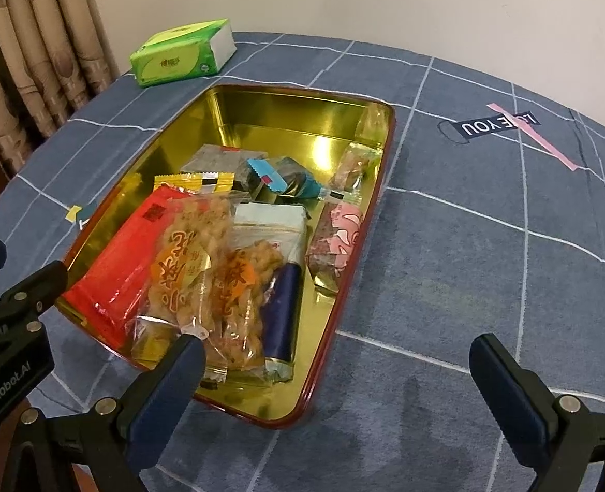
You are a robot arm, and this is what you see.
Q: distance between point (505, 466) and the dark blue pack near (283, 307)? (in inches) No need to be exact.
about 7 in
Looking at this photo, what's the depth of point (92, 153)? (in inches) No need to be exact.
about 13 in
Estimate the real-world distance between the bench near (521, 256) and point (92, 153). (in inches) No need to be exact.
about 18 in
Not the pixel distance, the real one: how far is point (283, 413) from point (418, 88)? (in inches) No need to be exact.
about 14 in
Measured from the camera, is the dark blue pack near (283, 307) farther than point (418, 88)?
no
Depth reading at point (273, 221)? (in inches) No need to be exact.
about 8 in
